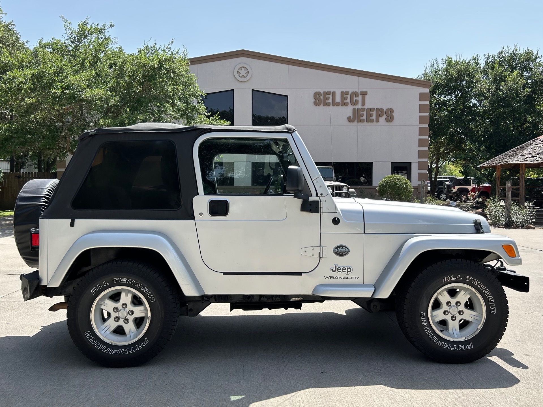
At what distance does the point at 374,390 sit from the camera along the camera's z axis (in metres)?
3.47

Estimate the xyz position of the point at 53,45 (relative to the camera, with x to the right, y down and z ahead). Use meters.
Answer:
(-7.88, -5.72, 16.12)

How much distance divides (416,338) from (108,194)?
3020mm

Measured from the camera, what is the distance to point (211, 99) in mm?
21750

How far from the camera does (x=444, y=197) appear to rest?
31188 millimetres

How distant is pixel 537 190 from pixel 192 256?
68.9 feet

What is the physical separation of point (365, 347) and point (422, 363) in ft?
2.00

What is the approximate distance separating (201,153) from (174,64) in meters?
12.8

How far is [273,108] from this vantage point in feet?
72.1

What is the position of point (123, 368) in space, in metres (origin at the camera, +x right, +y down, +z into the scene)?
(-1.30, 1.45, 3.92)

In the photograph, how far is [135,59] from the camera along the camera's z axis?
50.9 ft

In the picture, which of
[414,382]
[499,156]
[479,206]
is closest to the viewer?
[414,382]

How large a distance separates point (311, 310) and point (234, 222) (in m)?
2.51

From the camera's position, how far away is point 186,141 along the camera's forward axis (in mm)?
4023

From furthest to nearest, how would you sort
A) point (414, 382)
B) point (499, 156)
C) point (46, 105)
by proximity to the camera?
point (499, 156), point (46, 105), point (414, 382)

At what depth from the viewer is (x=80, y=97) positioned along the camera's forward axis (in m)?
13.8

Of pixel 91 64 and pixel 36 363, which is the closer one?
pixel 36 363

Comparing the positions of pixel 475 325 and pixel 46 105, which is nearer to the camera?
pixel 475 325

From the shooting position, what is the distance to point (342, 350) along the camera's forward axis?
439 centimetres

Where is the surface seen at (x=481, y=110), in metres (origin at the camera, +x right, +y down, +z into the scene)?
(13.12, -5.82, 27.91)

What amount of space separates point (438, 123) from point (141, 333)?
29.1 metres

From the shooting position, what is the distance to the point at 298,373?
3830 millimetres

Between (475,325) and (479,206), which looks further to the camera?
(479,206)
